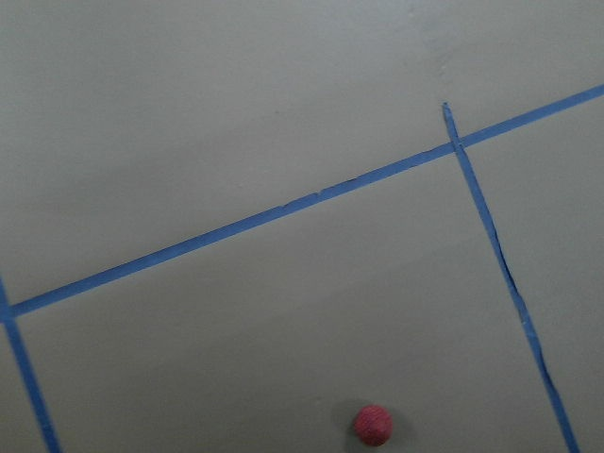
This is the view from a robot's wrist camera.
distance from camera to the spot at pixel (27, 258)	0.36 m
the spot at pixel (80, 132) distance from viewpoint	0.36 m
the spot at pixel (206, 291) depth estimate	0.36 m
